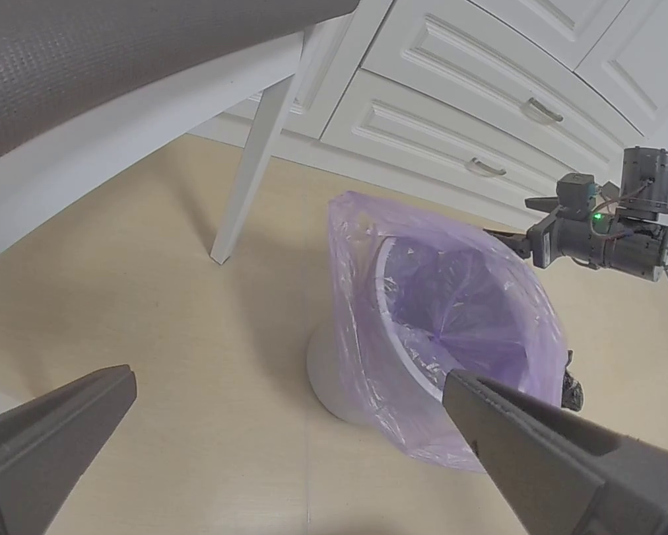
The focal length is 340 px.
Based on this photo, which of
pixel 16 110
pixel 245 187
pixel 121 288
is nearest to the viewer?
pixel 16 110

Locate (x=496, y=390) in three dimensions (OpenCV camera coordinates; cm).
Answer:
(4.3, 3.3, 8.6)

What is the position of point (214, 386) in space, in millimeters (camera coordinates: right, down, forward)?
(-157, 165, 440)

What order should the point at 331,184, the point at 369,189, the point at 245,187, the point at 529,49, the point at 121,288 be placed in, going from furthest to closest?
the point at 369,189, the point at 331,184, the point at 529,49, the point at 121,288, the point at 245,187

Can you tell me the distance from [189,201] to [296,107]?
0.871 ft

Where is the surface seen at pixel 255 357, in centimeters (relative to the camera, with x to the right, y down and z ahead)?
(-11.1, 13.2, 48.6)

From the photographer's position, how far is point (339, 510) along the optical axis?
43.2 centimetres

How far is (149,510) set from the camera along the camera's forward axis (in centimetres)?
33.2

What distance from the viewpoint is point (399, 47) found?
19.42 inches

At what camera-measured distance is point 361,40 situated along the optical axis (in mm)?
481

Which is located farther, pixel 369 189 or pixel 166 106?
pixel 369 189

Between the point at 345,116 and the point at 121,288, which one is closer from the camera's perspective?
the point at 121,288

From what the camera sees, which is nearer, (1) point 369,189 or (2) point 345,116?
(2) point 345,116

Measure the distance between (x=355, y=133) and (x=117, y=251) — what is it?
1.611 feet

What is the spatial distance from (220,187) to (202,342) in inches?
11.64

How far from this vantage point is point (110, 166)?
0.132 meters

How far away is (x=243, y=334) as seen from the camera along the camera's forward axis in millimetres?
494

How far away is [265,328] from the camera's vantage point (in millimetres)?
514

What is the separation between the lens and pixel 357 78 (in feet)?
1.779

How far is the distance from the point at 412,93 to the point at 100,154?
58.5 cm

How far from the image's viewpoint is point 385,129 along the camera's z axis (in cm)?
65.0

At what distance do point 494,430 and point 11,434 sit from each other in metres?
0.103

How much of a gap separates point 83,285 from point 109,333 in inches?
3.22
